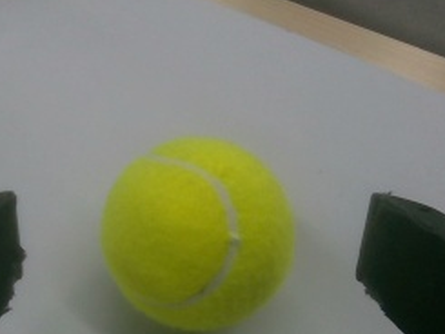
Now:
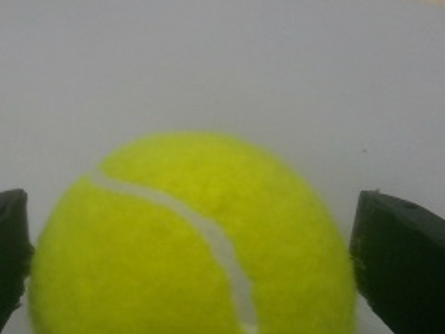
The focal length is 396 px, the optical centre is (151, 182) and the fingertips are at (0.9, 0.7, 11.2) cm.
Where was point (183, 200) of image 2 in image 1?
[204, 169]
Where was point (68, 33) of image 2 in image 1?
[104, 59]
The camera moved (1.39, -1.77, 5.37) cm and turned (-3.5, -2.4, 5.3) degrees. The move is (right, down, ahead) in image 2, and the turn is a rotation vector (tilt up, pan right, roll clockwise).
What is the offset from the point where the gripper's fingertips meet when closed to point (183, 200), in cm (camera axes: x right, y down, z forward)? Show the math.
In image 1: (204, 169)
Lens distortion: small
Without the rotation = (204, 169) rotated by (3.5, 2.4, -5.3) degrees = (219, 139)
Parallax in y = 139 - 200 = -61 px
Pixels from centre = 139 - 182 = -43 px
Depth = (focal length * move down - pixels from centre * move ahead) / parallax = (396 * (-1.77) - (-43) * 5.37) / (-61) = (-700.92 - (-230.91)) / (-61) = -470.01 / (-61) = 7.7 cm
Right of the camera = (x - centre x) * depth / focal length = (183 - 151) * 7.7 / 396 = 0.6 cm
Down from the camera = (y - centre y) * depth / focal length = (200 - 182) * 7.7 / 396 = 0.3 cm
From the fingertips = (right, down, depth) - fingertips = (0.6, 0.3, 7.7) - (0.9, 0.7, 11.2) = (-0.3, -0.4, -3.5) cm
Between the fingers? maybe
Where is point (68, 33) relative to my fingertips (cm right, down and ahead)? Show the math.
In image 1: (104, 59)
Lens distortion: small
Without the rotation = (104, 59) rotated by (3.5, 2.4, -5.3) degrees = (107, 37)
Parallax in x = 107 - 68 = 39 px
Pixels from centre = 107 - 151 = -44 px
Depth = (focal length * move right - pixels from centre * move ahead) / parallax = (396 * 1.39 - (-44) * 5.37) / 39 = (550.44 - (-236.28)) / 39 = 786.72 / 39 = 20.2 cm
Right of the camera = (x - centre x) * depth / focal length = (68 - 151) * 20.2 / 396 = -4.2 cm
Down from the camera = (y - centre y) * depth / focal length = (33 - 182) * 20.2 / 396 = -7.6 cm
From the fingertips = (right, down, depth) - fingertips = (-4.2, -7.6, 20.2) - (0.9, 0.7, 11.2) = (-5.1, -8.3, 9.0) cm
Between the fingers? no
